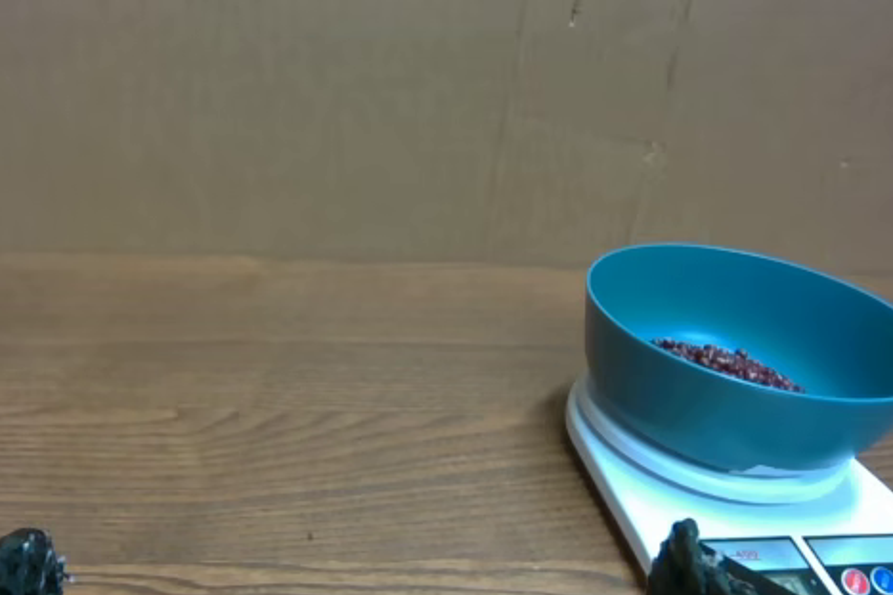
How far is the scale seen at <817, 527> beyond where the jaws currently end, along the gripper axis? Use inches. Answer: Roughly 6.4 in.
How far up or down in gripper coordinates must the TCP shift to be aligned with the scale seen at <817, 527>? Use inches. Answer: 5.5 in down.
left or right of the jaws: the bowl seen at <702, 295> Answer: Right.
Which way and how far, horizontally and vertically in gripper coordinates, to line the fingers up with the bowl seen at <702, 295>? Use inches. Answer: 8.6 in right; 2.9 in down.
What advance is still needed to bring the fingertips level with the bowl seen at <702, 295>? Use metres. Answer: Roughly 0.303 m.
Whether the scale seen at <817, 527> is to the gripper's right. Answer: Yes.
